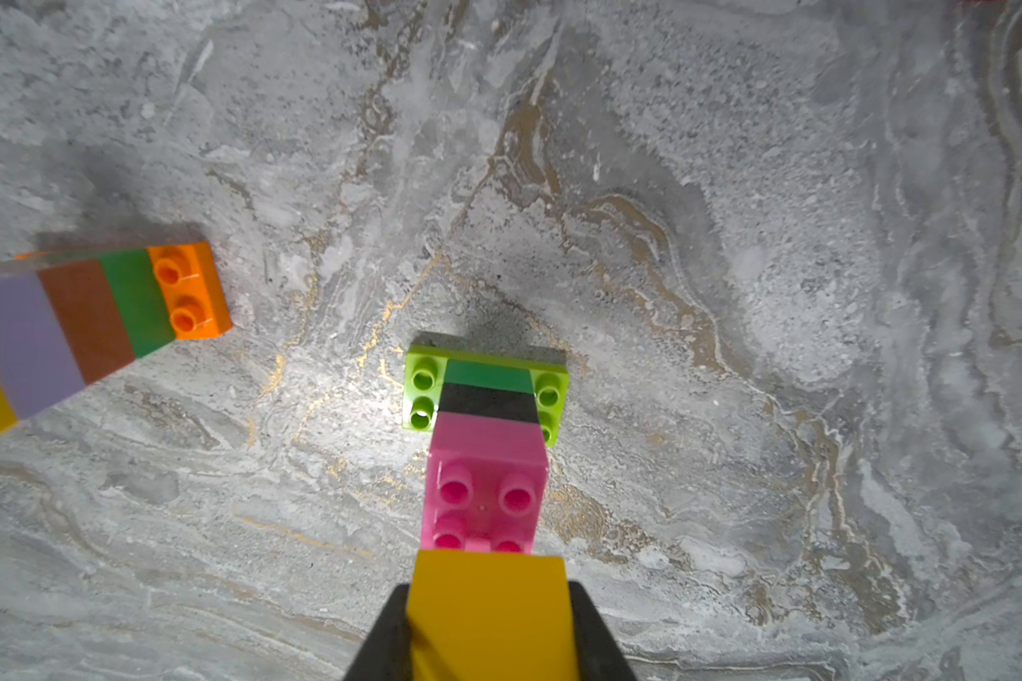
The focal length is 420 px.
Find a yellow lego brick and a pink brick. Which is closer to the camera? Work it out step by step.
Yellow lego brick: pixel (487, 610), depth ≈ 8.2 cm
Pink brick: pixel (487, 464), depth ≈ 11.2 cm
Comparison: 8.2 < 11.2
Closer to the camera: yellow lego brick
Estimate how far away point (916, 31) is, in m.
0.133
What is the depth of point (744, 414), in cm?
18.2
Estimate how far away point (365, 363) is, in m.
0.172
